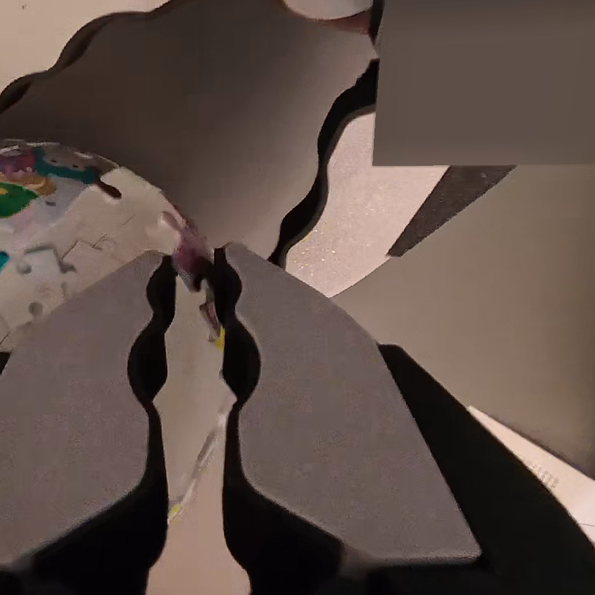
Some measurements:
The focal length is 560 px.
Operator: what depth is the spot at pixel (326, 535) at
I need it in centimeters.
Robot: 6.8
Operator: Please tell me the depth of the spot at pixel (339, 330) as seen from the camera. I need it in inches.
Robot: 4.1
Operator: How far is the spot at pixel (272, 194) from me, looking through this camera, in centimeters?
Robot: 23.9
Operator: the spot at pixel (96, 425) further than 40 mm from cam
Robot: yes
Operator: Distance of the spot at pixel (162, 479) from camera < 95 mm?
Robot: yes
